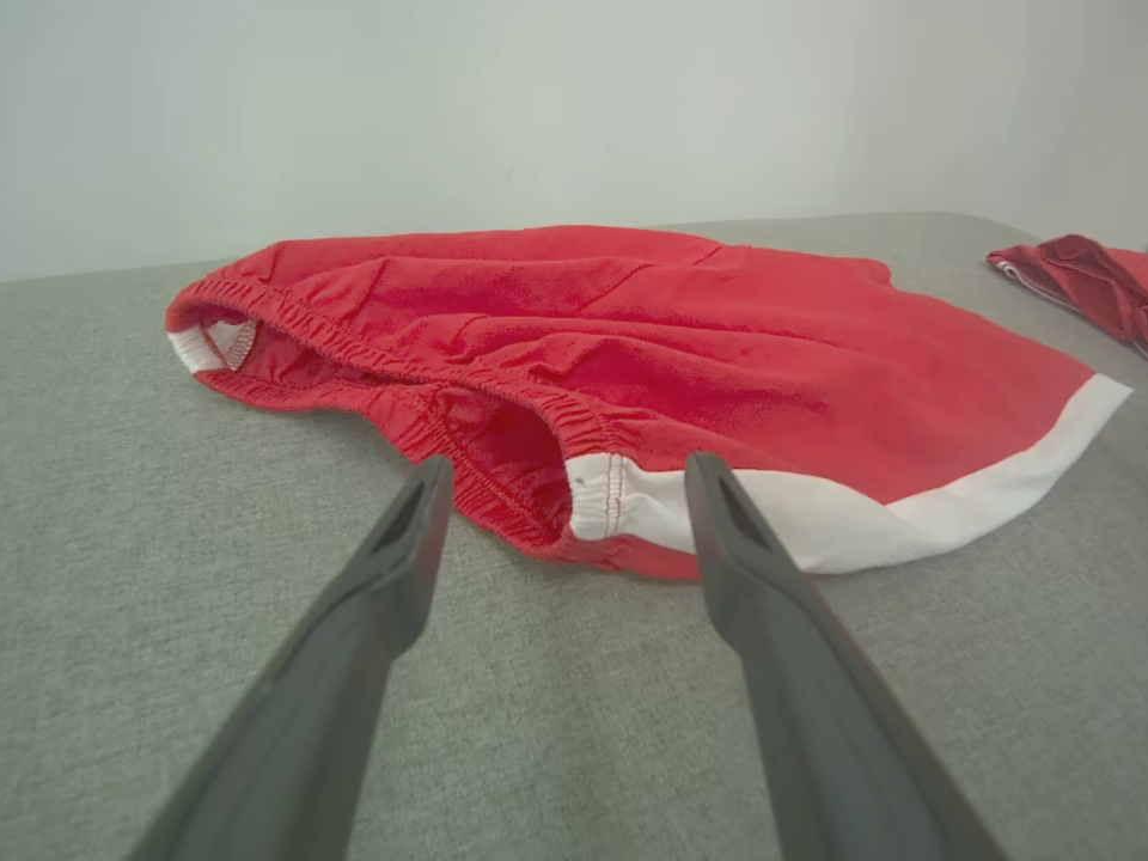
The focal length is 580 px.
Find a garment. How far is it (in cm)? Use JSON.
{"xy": [554, 354], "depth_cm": 21.1}
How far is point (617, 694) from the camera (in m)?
0.162
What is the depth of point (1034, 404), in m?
0.256
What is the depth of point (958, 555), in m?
0.214
